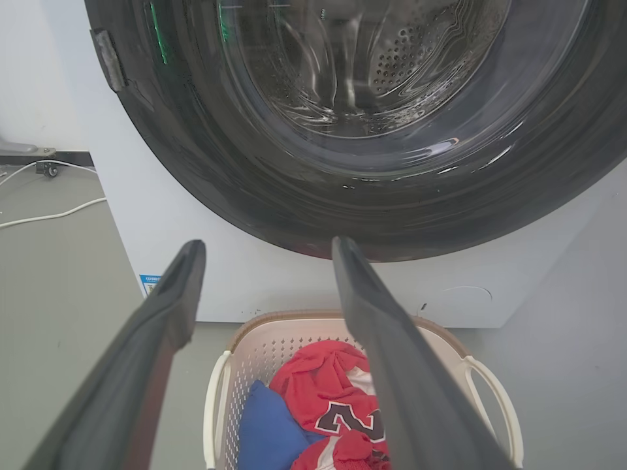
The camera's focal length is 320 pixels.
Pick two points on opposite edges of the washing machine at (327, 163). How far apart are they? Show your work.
Actual size ≈ 53.5 cm
Edge pixels: (95, 163), (624, 163)
Size in pixels = 624 - 95 = 529 px
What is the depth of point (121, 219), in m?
0.40
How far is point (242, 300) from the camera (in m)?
0.50
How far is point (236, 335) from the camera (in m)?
0.39
